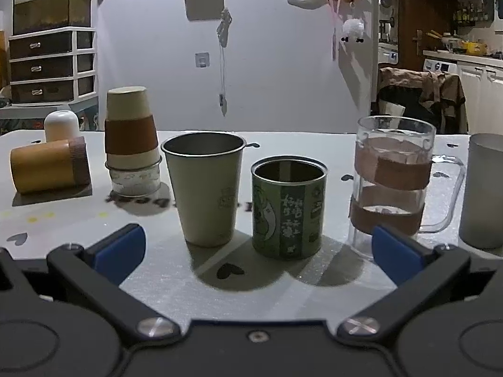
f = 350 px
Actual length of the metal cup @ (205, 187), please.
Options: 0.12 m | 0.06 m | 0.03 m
0.12 m
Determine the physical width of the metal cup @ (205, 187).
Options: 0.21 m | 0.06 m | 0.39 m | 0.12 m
0.06 m
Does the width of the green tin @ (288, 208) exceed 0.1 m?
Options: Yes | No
No
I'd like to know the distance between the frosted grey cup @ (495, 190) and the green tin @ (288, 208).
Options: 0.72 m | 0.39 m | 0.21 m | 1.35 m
0.21 m
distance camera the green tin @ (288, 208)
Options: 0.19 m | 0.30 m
0.30 m
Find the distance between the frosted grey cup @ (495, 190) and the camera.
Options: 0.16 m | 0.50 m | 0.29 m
0.29 m
